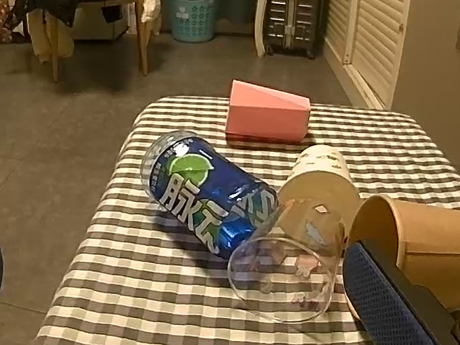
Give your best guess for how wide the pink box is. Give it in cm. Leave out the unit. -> 5.8
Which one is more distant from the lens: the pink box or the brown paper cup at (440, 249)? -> pink box
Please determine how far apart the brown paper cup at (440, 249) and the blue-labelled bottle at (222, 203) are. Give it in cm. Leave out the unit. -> 15.2
